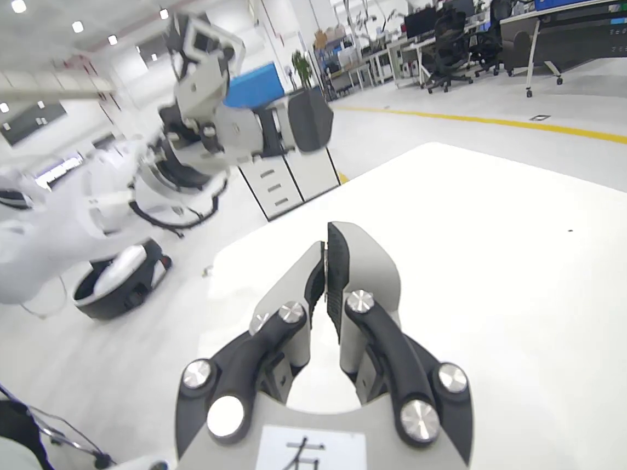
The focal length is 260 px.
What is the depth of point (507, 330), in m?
0.23
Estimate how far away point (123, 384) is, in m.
1.53
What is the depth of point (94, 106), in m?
4.92
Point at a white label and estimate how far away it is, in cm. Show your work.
Position in the image: (297, 461)
Opposite edges: (257, 458), (366, 467)
Apparent size = sqrt((366 - 257)^2 + (467 - 458)^2) = 109 px
True size: about 2.3 cm
Distance = focal length * true size / apparent size = 260 * 2.3 / 109 = 5.5 cm
